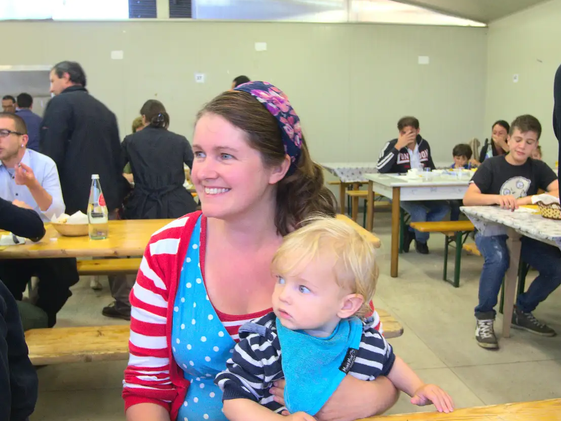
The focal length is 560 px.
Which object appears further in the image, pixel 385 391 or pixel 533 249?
pixel 533 249

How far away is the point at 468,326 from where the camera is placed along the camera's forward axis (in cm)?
394

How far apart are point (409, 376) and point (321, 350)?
0.24m

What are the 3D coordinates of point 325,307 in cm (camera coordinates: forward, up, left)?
(111, -19, -9)

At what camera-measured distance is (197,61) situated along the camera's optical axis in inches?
355

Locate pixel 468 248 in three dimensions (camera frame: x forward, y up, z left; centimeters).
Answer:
(489, -34, -164)

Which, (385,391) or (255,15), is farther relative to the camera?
(255,15)

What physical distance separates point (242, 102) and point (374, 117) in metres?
8.47

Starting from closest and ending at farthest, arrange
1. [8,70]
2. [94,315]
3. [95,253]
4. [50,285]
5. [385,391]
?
1. [385,391]
2. [95,253]
3. [50,285]
4. [94,315]
5. [8,70]

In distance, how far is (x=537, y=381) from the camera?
3061 millimetres

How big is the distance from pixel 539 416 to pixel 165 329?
0.81 m

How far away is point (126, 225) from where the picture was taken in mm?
3282

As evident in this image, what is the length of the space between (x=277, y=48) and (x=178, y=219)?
8165 millimetres

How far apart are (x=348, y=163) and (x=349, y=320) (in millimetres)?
7954

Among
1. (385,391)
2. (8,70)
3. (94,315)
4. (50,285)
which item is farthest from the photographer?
(8,70)

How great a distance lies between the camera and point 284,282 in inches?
45.7

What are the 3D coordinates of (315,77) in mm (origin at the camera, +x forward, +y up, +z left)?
(9283, 2198, -586)

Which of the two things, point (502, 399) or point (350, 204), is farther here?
point (350, 204)

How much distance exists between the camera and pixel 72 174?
164 inches

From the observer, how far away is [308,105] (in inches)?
366

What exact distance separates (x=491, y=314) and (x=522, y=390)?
726mm

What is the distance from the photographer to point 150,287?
4.28ft

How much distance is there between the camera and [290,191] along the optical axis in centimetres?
144
